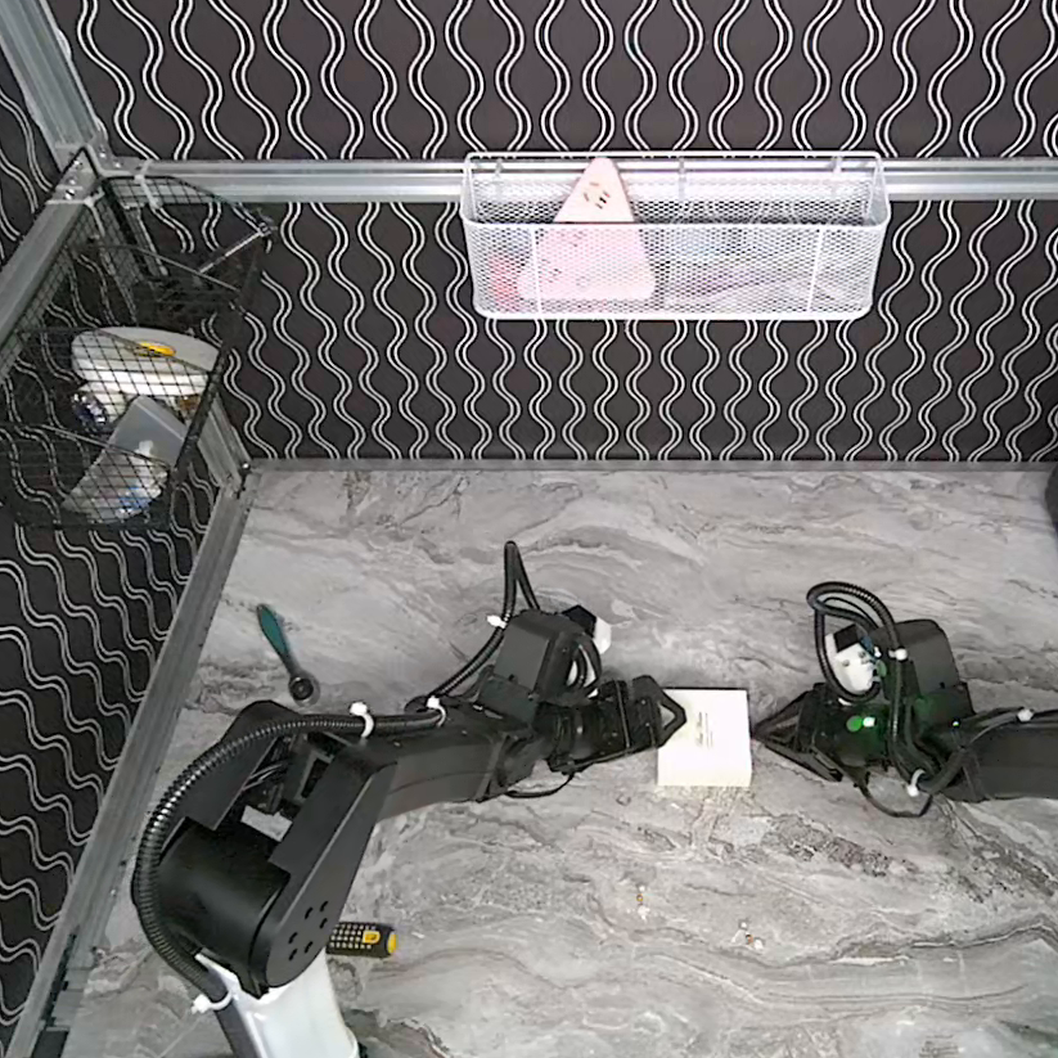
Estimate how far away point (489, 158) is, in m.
0.961
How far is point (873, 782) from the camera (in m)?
0.961
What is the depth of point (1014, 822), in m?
0.932
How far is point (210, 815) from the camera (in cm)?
50.2
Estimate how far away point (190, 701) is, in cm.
101.8
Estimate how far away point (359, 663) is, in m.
1.048
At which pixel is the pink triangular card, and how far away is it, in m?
(602, 248), 0.878 m
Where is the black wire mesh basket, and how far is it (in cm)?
(99, 395), 83.9 cm
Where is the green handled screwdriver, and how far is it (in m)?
(274, 631), 1.060 m
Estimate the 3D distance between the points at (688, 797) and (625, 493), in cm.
41.9
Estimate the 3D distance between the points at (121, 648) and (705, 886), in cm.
66.2
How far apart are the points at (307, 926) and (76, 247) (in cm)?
69.4
